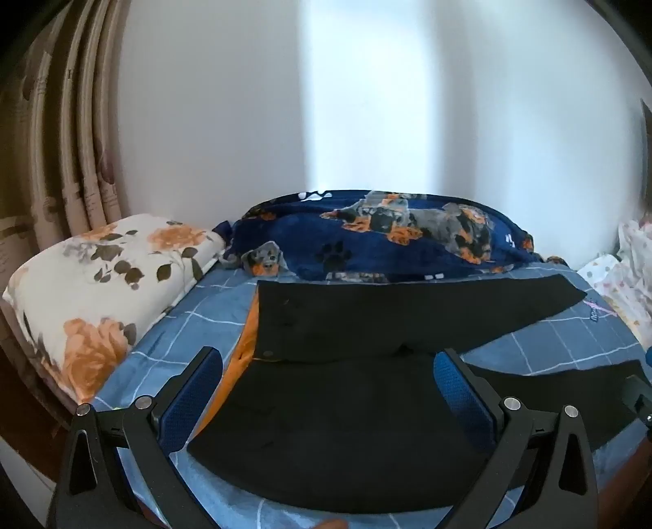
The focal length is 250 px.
- pixel (270,243) distance from lens: 56.8 centimetres
- measured depth of the navy dog-print blanket located at (387,240): 52.3 centimetres
- range to pixel (504,182): 57.8 centimetres
